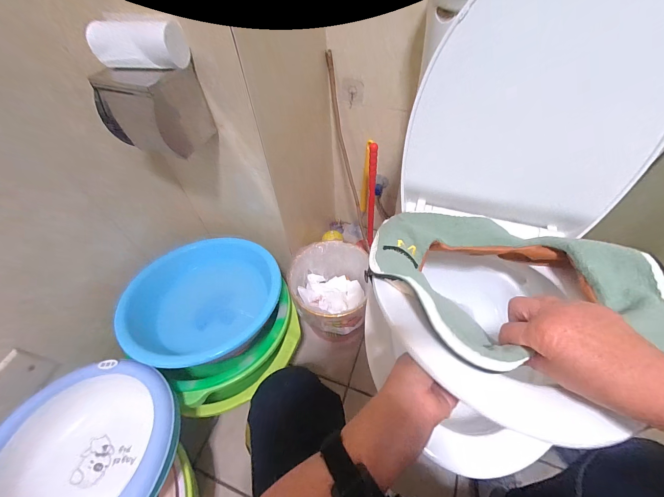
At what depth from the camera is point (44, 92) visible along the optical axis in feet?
1.617

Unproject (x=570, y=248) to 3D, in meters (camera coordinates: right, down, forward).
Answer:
(0.343, 0.000, 0.424)

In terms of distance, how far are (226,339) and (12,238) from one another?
410 millimetres

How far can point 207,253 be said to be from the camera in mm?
737

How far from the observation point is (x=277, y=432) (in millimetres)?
449

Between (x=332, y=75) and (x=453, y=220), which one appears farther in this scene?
(x=332, y=75)

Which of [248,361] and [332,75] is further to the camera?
[332,75]

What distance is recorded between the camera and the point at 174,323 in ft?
2.155

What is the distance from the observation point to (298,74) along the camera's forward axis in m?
0.644

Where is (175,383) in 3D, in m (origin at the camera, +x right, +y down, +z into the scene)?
(-0.301, 0.261, 0.567)

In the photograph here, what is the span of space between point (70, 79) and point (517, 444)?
918 mm

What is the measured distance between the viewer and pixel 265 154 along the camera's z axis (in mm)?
586

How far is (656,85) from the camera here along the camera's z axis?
0.391m

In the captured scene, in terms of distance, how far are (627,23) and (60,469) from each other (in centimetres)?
109.0

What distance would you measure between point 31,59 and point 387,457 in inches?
29.31

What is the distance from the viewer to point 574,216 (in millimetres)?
527

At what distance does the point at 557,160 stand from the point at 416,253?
0.299 m

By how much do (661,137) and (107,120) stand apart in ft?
2.788

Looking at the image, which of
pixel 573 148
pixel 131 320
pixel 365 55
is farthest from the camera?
pixel 365 55

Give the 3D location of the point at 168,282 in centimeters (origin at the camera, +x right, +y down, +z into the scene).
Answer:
(-37.7, 7.8, 67.8)

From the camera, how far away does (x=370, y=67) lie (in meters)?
0.711

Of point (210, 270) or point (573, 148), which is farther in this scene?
point (210, 270)

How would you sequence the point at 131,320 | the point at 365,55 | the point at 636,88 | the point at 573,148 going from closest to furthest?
1. the point at 636,88
2. the point at 573,148
3. the point at 131,320
4. the point at 365,55
